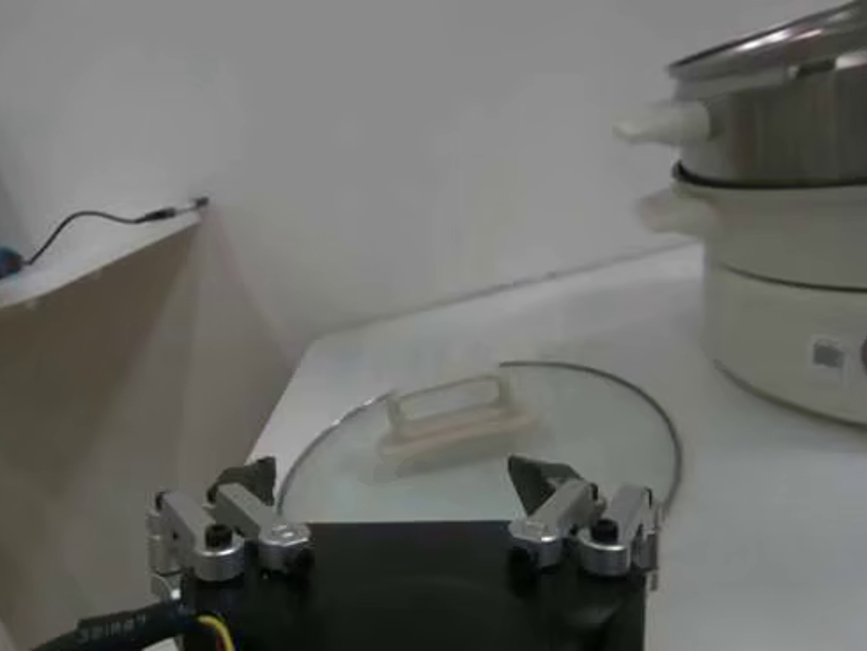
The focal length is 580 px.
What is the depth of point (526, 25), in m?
0.639
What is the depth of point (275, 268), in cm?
78.3
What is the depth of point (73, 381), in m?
0.899
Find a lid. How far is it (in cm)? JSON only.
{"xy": [814, 46], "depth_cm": 26.7}
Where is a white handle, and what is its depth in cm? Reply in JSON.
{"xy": [673, 122], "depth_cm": 35.0}
